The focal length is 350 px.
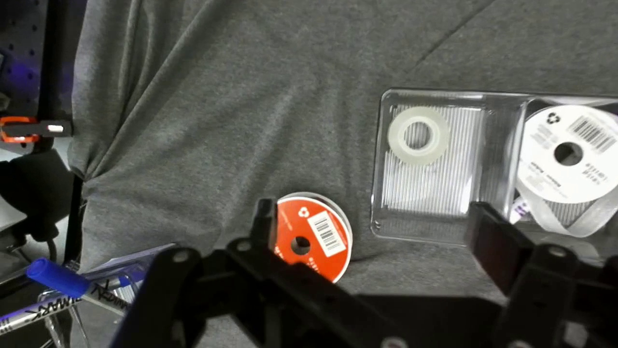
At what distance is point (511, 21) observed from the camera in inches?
12.54

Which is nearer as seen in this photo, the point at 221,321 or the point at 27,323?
the point at 27,323

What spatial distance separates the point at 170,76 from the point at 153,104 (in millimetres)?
35

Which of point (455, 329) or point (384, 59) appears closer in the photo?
point (455, 329)

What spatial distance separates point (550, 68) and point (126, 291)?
47.1 cm

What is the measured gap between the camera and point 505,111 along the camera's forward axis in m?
0.336

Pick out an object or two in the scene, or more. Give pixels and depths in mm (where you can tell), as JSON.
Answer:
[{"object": "ribbon spool", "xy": [555, 179], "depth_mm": 323}, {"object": "clear tray", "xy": [428, 188]}, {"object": "tape roll", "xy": [418, 157], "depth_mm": 347}]

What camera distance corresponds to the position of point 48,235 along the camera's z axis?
0.438 m

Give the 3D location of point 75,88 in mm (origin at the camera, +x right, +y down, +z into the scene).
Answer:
(-235, -89, 357)

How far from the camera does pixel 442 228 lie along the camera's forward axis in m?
0.361

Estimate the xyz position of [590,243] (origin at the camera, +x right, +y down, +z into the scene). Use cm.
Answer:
(26.8, 6.4, 33.8)

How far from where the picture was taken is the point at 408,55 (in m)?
0.335

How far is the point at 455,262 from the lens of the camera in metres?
0.363

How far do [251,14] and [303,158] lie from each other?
0.151 m

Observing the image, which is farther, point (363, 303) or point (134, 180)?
point (134, 180)

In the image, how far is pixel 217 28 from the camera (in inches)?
13.94

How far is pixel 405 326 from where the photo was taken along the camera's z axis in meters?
0.077

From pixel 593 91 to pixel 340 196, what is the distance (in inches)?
9.83
